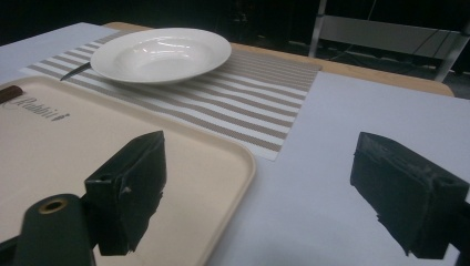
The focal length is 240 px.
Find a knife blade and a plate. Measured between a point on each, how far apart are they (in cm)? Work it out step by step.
Knife blade: pixel (72, 74), depth ≈ 38.7 cm
Plate: pixel (162, 55), depth ≈ 42.9 cm
Difference in the image plane ≈ 14.0 cm
Depth difference = 42.9 - 38.7 = 4.2 cm
Straight-line distance = sqrt(difference in the image plane^2 + depth difference^2) = sqrt(14.0^2 + 4.2^2) = 14.6 cm
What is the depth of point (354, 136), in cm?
27.8
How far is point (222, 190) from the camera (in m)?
0.217
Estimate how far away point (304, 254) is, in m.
0.177
